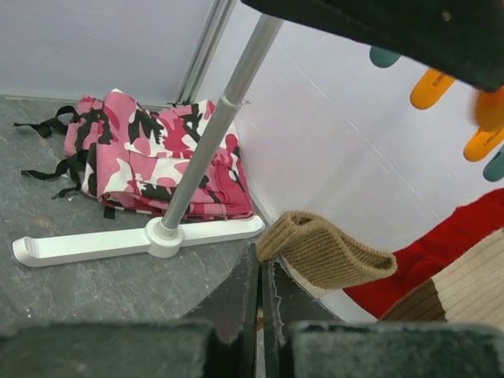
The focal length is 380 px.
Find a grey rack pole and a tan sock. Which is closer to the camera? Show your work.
Grey rack pole: pixel (247, 64), depth: about 37.5 cm
Tan sock: pixel (335, 261), depth: about 13.2 cm
Compare the depths: 13.2 < 37.5
Closer: tan sock
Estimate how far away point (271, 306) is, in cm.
8.7
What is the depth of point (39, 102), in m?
0.640
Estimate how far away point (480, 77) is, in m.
0.103
